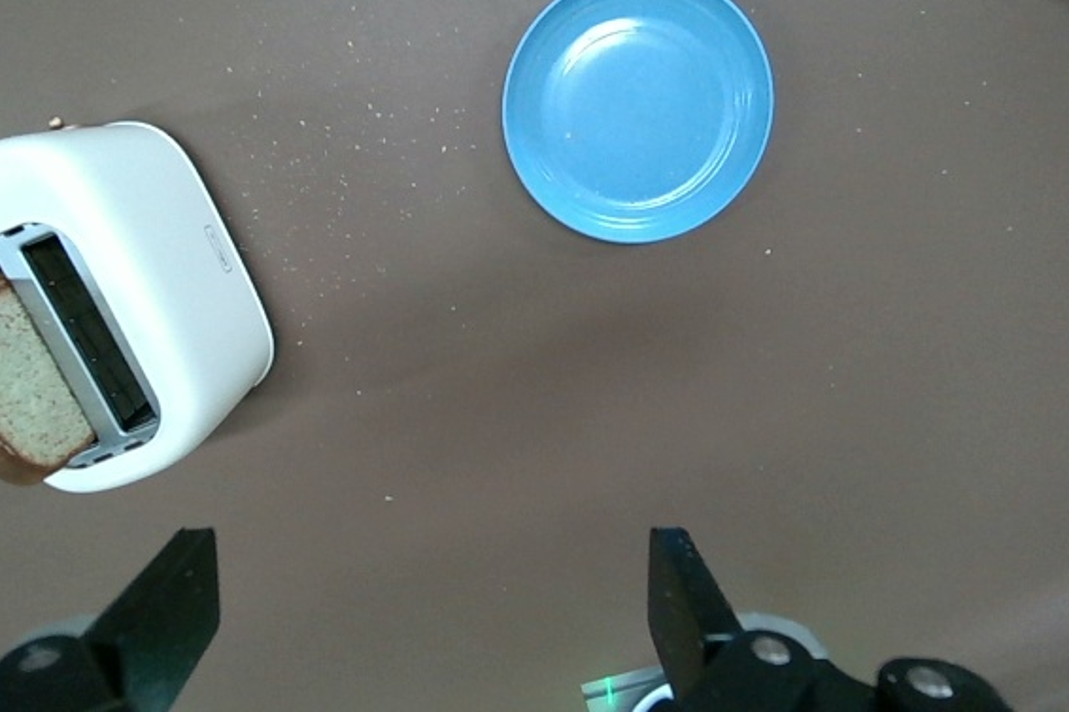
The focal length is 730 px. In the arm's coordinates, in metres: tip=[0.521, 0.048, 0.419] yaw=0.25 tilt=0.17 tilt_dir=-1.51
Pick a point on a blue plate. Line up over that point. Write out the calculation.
Blue plate: at (637, 108)
Spot straight below the gripper: (486, 210)
Offset right in the picture: about 0.116 m
Offset up in the picture: about 0.078 m
Picture right, in the arm's axes = (cos(yaw), sin(yaw)) = (cos(0.25), sin(0.25)) = (0.969, 0.247)
Picture up, in the arm's axes = (-sin(yaw), cos(yaw)) = (-0.247, 0.969)
Move = offset right * picture right + offset up * picture up = 0.116 * (0.969, 0.247) + 0.078 * (-0.247, 0.969) = (0.093, 0.104) m
Target = tip + move = (0.521, 0.048) + (0.093, 0.104) = (0.614, 0.152) m
Distance to move = sqrt(0.093^2 + 0.104^2) = 0.140 m
Lined up before moving (within 0.02 m)? 0.140 >= 0.02, so no
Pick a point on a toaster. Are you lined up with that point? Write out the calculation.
Toaster: at (101, 221)
Spot straight below the gripper: (486, 210)
Offset right in the picture: about -0.221 m
Offset up in the picture: about 0.025 m
Picture right, in the arm's axes = (cos(yaw), sin(yaw)) = (cos(0.25), sin(0.25)) = (0.969, 0.247)
Picture up, in the arm's axes = (-sin(yaw), cos(yaw)) = (-0.247, 0.969)
Move = offset right * picture right + offset up * picture up = -0.221 * (0.969, 0.247) + 0.025 * (-0.247, 0.969) = (-0.220, -0.030) m
Target = tip + move = (0.521, 0.048) + (-0.220, -0.030) = (0.301, 0.018) m
Distance to move = sqrt((-0.220)^2 + (-0.030)^2) = 0.222 m
Lined up (within 0.02 m)? 0.222 >= 0.02, so no
